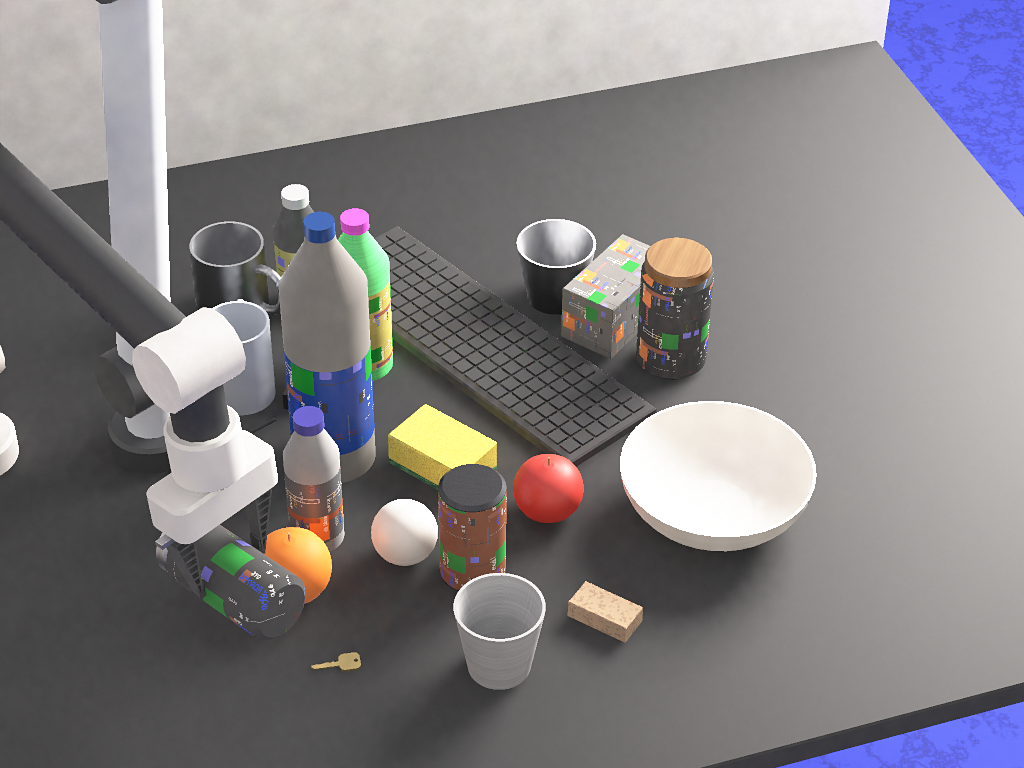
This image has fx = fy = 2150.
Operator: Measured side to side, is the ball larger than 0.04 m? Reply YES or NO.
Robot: YES
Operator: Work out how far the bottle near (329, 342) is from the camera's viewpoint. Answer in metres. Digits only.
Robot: 2.1
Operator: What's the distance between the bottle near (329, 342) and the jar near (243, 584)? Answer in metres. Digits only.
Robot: 0.3
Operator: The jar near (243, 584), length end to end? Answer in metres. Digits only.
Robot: 0.1
